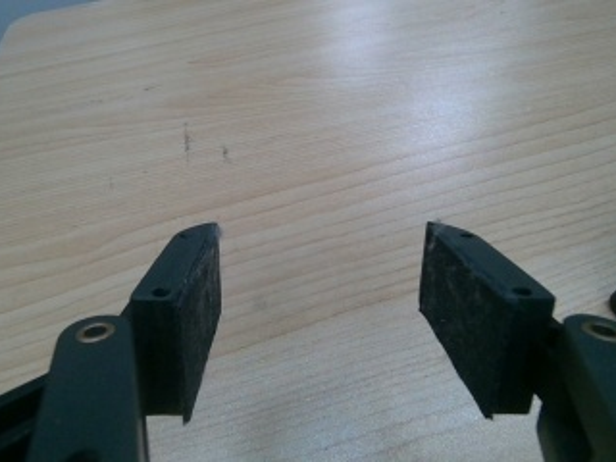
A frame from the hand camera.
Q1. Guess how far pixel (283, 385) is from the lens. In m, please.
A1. 0.143 metres

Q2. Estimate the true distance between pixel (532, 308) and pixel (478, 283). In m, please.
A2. 0.011 metres

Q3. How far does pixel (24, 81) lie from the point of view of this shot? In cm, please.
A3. 30.3 centimetres

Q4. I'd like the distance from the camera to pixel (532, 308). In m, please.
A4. 0.072 metres

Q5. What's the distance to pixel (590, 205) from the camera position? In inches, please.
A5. 7.6 inches

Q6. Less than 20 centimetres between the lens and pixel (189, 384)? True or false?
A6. True

